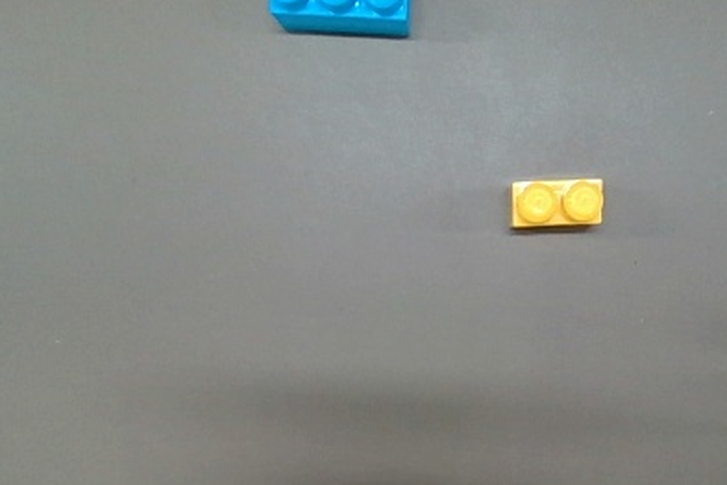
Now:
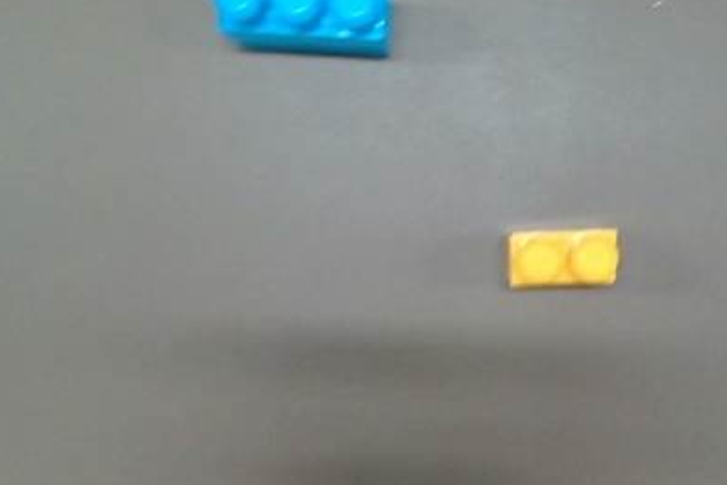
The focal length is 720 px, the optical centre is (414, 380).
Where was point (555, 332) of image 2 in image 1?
[552, 272]
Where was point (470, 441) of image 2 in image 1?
[479, 369]
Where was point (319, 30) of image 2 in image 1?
[352, 11]
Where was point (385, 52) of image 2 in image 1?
[407, 32]
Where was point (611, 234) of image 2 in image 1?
[597, 182]
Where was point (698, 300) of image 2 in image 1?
[674, 244]
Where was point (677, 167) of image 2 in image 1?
[655, 128]
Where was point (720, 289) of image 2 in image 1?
[693, 234]
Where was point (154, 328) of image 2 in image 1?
[206, 270]
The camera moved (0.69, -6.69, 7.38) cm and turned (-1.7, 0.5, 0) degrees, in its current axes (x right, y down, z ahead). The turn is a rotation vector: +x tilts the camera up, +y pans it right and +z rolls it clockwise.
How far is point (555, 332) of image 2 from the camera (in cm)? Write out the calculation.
In image 1: (552, 272)
Lens distortion: small
Corrected for the turn = (552, 272) rotated by (1.7, -0.5, 0) degrees = (546, 250)
Disparity in y = 250 - 332 = -82 px
Pixels from centre = 250 - 380 = -130 px
Depth = (focal length * move down - pixels from centre * move ahead) / disparity = (720 * (-6.69) - (-130) * 7.38) / (-82) = (-4816.8 - (-959.4)) / (-82) = -3857.4 / (-82) = 47.0 cm
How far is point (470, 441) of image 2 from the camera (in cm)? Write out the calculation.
In image 1: (479, 369)
Lens distortion: small
Corrected for the turn = (479, 369) rotated by (1.7, -0.5, 0) degrees = (473, 348)
Disparity in y = 348 - 441 = -93 px
Pixels from centre = 348 - 380 = -32 px
Depth = (focal length * move down - pixels from centre * move ahead) / disparity = (720 * (-6.69) - (-32) * 7.38) / (-93) = (-4816.8 - (-236.16)) / (-93) = -4580.64 / (-93) = 49.3 cm
